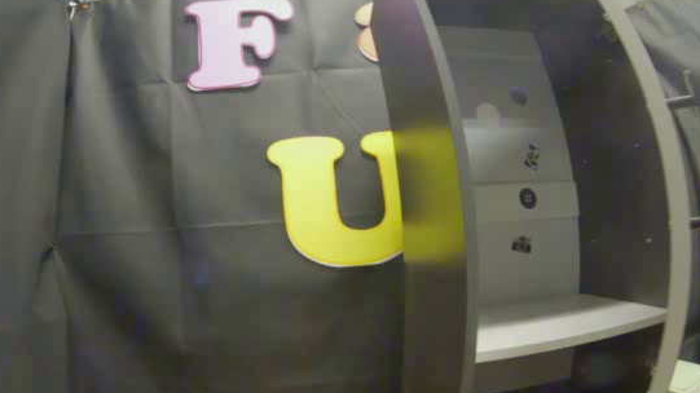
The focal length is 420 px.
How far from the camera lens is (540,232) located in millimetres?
813

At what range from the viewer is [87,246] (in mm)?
820

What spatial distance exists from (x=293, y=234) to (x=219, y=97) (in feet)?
1.421

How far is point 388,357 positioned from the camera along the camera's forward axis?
0.896 m

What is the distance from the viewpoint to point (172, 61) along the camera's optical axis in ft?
3.208

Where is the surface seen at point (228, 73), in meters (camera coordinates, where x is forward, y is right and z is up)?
(0.998, -0.295, 0.370)

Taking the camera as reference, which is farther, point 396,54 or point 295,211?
point 295,211

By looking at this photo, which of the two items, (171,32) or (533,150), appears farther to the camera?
(171,32)

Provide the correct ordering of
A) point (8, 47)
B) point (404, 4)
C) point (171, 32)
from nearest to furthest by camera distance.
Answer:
point (404, 4) → point (8, 47) → point (171, 32)

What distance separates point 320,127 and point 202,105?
0.301 m

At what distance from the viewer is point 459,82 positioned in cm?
86.0

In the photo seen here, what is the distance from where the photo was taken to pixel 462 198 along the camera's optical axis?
0.494m

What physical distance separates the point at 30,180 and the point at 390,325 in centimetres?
92.4

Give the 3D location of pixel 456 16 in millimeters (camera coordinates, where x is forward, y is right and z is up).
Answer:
(803, 258, 432)

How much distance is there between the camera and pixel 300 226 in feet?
3.061

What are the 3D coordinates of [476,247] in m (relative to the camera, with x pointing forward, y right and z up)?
(0.488, 0.158, -0.066)

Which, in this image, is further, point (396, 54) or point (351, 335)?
point (351, 335)

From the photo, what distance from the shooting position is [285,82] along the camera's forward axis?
102.2cm

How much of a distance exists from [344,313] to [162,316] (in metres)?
0.425

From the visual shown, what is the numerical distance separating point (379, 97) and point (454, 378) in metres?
0.778

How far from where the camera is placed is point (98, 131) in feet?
2.915

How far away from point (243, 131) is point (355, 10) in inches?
21.30

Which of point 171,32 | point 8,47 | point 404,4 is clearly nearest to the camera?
point 404,4
